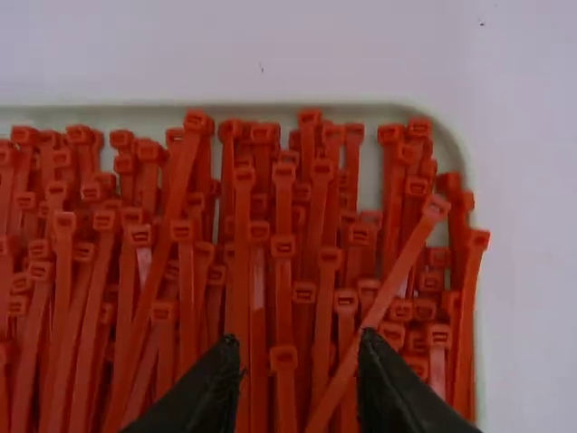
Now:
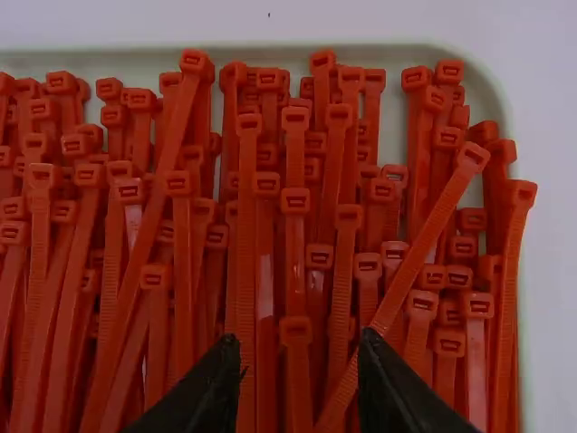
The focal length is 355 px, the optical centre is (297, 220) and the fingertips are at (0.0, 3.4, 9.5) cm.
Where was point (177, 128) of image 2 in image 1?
[181, 180]
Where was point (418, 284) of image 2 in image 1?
[388, 317]
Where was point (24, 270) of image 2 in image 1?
[49, 304]
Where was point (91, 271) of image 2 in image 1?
[108, 305]
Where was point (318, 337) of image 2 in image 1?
[303, 363]
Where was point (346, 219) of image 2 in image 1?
[327, 260]
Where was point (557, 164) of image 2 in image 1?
[513, 207]
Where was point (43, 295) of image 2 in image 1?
[67, 326]
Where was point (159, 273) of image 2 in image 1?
[167, 308]
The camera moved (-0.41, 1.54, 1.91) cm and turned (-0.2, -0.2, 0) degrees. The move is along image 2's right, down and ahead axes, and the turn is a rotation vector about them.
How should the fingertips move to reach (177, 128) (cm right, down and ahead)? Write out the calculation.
Same point in image 1: (181, 180)
Lens distortion: small
With the camera's turn undone = (181, 180) rotated by (0.2, 0.2, 0) degrees = (182, 179)
Parallax in y = 179 - 128 = 51 px
Pixels from centre = 179 - 220 = -41 px
Depth = (focal length * move down - pixels from centre * move ahead) / parallax = (355 * 1.54 - (-41) * 1.91) / 51 = (546.7 - (-78.31)) / 51 = 625.01 / 51 = 12.3 cm
Right of the camera = (x - centre x) * depth / focal length = (177 - 297) * 12.3 / 355 = -4.2 cm
Down from the camera = (y - centre y) * depth / focal length = (128 - 220) * 12.3 / 355 = -3.2 cm
From the fingertips = (right, down, depth) - fingertips = (-4.2, -3.2, 12.3) - (0.0, 3.4, 9.5) = (-4.2, -6.6, 2.8) cm
Between the fingers? no
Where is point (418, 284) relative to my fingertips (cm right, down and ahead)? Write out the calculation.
Same point in image 1: (388, 317)
Lens distortion: small
With the camera's turn undone = (388, 317) rotated by (0.2, 0.2, 0) degrees = (389, 316)
Parallax in y = 316 - 284 = 32 px
Pixels from centre = 316 - 220 = 96 px
Depth = (focal length * move down - pixels from centre * move ahead) / parallax = (355 * 1.54 - 96 * 1.91) / 32 = (546.7 - 183.36) / 32 = 363.34 / 32 = 11.4 cm
Right of the camera = (x - centre x) * depth / focal length = (418 - 297) * 11.4 / 355 = 3.9 cm
Down from the camera = (y - centre y) * depth / focal length = (284 - 220) * 11.4 / 355 = 2.1 cm
From the fingertips = (right, down, depth) - fingertips = (3.9, 2.1, 11.4) - (0.0, 3.4, 9.5) = (3.9, -1.3, 1.9) cm
Between the fingers? no
